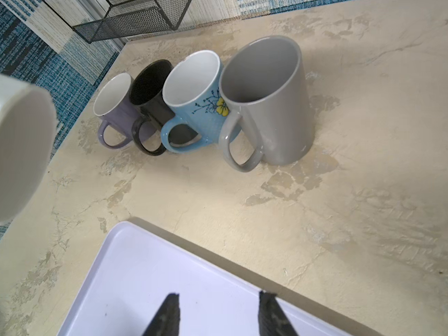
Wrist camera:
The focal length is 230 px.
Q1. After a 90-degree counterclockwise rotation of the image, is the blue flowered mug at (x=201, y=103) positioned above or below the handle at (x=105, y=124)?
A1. above

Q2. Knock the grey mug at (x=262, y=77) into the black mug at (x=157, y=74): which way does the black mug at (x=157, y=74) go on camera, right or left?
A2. left

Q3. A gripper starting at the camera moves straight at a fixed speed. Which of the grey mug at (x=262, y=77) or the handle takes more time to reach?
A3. the handle

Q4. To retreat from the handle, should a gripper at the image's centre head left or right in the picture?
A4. right

